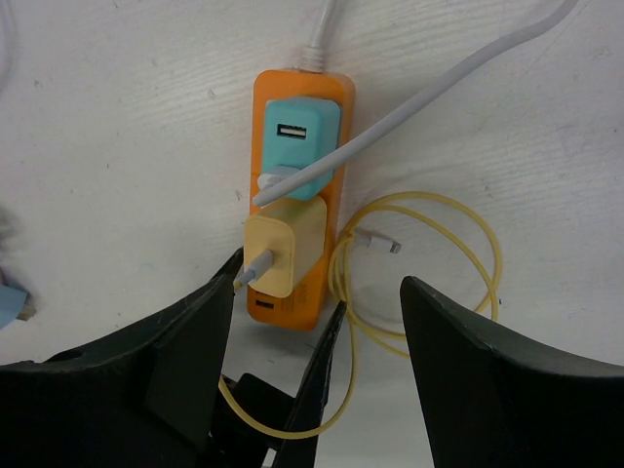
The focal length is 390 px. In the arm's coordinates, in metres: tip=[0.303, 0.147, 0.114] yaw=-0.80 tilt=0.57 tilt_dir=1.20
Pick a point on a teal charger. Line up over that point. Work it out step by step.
Teal charger: at (302, 126)
Where the gripper would land: (359, 212)
Error right in the image ≈ -0.012 m
Error up in the image ≈ 0.058 m
Image right, in the arm's axes = (cos(yaw), sin(yaw)) = (cos(-0.80), sin(-0.80)) = (0.697, -0.717)
Image up, in the arm's axes = (-sin(yaw), cos(yaw)) = (0.717, 0.697)
Move = error right * image right + error up * image up = -0.012 * (0.697, -0.717) + 0.058 * (0.717, 0.697) = (0.033, 0.049) m
New position = tip + move = (0.303, 0.147) + (0.033, 0.049) = (0.336, 0.196) m
Length of the move = sqrt(0.033^2 + 0.049^2) = 0.059 m
Lined up already (within 0.02 m)? 0.059 >= 0.02, so no
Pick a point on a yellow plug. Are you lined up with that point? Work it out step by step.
Yellow plug: at (287, 228)
Where the gripper would land: (359, 212)
Error right in the image ≈ -0.021 m
Error up in the image ≈ 0.013 m (measured parallel to the ground, though from here the point appears below the landing spot)
Image right, in the arm's axes = (cos(yaw), sin(yaw)) = (cos(-0.80), sin(-0.80)) = (0.697, -0.717)
Image up, in the arm's axes = (-sin(yaw), cos(yaw)) = (0.717, 0.697)
Move = error right * image right + error up * image up = -0.021 * (0.697, -0.717) + 0.013 * (0.717, 0.697) = (-0.005, 0.024) m
New position = tip + move = (0.303, 0.147) + (-0.005, 0.024) = (0.298, 0.171) m
Length of the move = sqrt((-0.005)^2 + 0.024^2) = 0.025 m
Lined up (within 0.02 m)? 0.025 >= 0.02, so no
